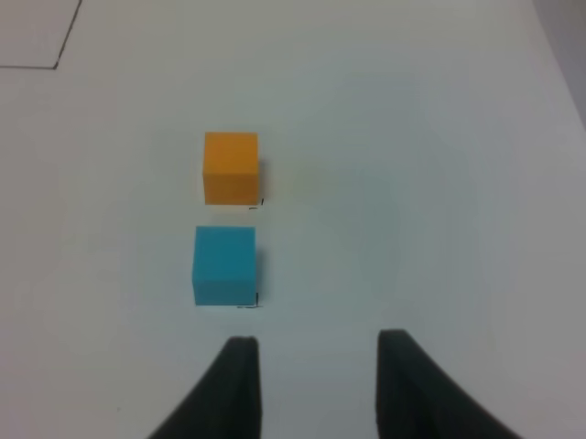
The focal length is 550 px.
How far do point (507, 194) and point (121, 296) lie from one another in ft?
1.022

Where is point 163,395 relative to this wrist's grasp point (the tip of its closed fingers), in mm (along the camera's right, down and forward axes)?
(-84, 76, 225)

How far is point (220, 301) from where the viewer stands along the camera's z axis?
375 millimetres

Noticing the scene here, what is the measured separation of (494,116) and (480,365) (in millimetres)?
244

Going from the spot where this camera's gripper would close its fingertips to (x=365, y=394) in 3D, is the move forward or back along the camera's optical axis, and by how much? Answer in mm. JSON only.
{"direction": "forward", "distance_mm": 231}

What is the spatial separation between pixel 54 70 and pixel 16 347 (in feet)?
0.885

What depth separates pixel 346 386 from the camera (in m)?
0.354

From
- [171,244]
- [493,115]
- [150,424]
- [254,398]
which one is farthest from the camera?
[493,115]

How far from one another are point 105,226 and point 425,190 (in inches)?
9.95

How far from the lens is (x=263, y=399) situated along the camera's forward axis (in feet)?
1.137

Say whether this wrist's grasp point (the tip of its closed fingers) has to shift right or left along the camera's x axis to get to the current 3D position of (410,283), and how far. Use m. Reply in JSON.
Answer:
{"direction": "right", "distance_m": 0.082}

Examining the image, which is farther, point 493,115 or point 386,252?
point 493,115

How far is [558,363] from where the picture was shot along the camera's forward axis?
37.0 centimetres

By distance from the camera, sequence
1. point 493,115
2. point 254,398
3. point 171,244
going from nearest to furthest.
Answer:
point 254,398, point 171,244, point 493,115

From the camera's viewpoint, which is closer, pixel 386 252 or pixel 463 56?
pixel 386 252

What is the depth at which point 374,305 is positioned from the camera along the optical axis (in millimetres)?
389

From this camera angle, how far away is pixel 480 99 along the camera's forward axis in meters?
0.519

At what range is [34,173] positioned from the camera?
440 mm

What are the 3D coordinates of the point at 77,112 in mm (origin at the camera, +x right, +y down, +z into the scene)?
(-184, -95, 481)

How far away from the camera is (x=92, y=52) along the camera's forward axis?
1.728 ft

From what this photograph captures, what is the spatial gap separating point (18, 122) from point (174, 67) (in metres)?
0.144

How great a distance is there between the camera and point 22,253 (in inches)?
15.63

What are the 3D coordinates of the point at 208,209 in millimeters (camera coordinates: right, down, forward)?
(-64, -10, 428)

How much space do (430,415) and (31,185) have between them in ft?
1.373

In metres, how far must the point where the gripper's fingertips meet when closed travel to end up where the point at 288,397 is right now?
0.241

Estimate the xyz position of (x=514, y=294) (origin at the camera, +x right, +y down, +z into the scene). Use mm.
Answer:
(160, 52, 399)

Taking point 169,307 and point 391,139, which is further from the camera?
point 391,139
